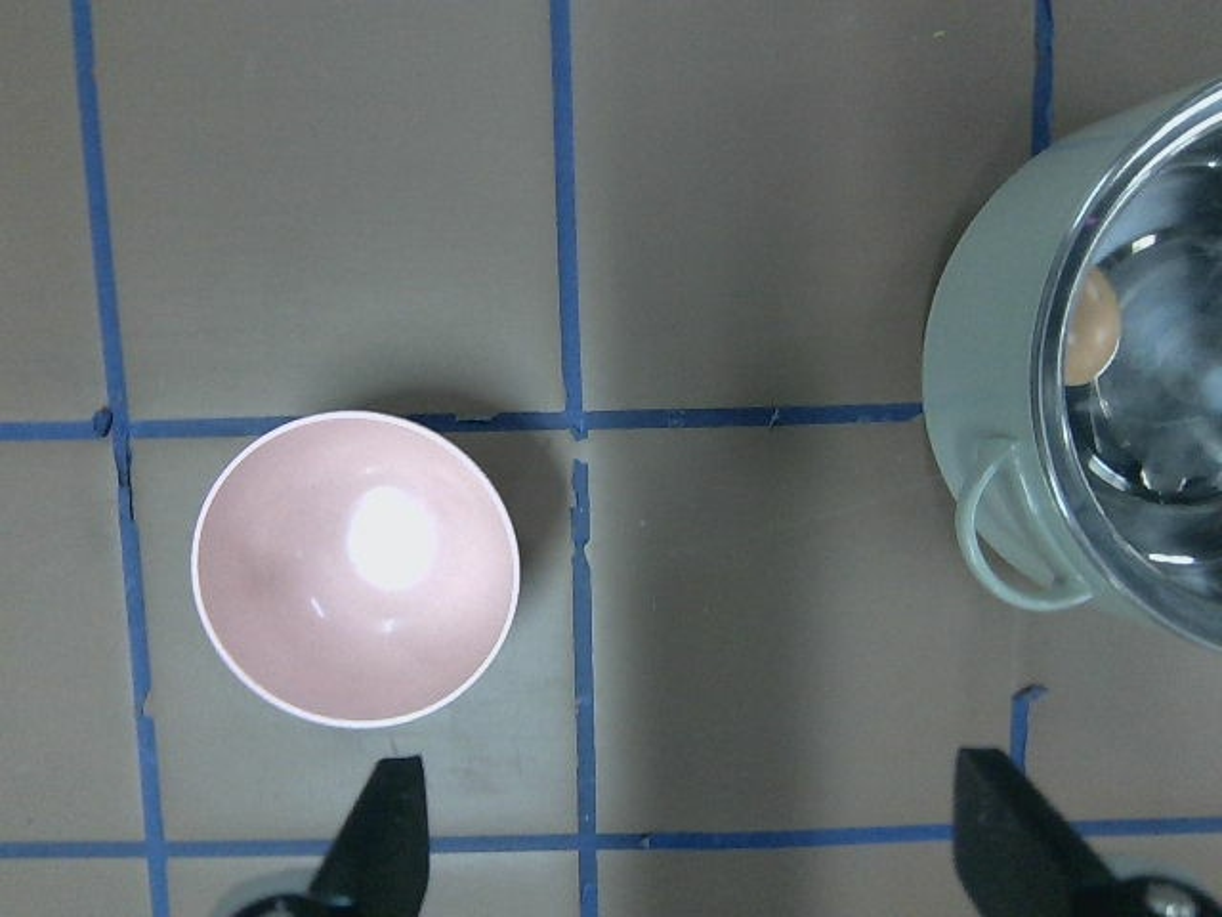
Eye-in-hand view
To hold on to the egg located at (1093,339) with a single half-width crop, which side should I cut away, right or left? Answer: left
Would someone who claims the egg located at (1093,339) lies right of the image centre be mistaken? Answer: no
With x growing to the right, is centre_x minus the pink bowl located at (354,553)'s x less than zero? Answer: no
